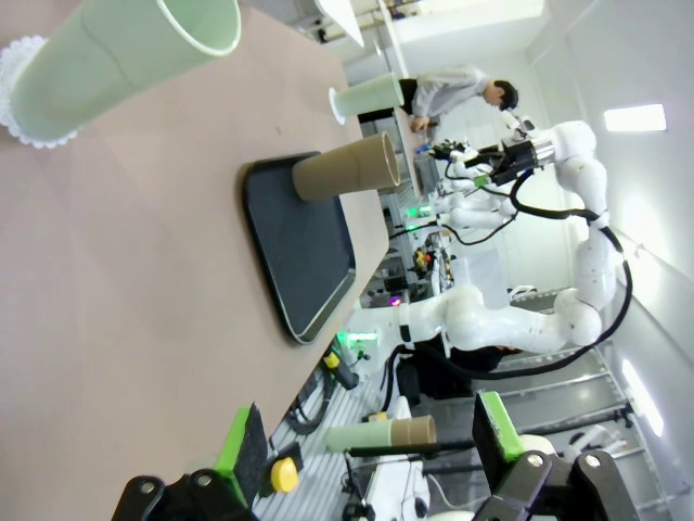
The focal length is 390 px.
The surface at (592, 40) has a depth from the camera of 2.49 metres.
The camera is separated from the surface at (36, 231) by 0.21 metres.
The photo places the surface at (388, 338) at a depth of 1.07 metres.
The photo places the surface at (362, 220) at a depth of 0.97 metres.
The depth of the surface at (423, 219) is 2.57 metres.
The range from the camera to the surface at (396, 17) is 3.66 metres.
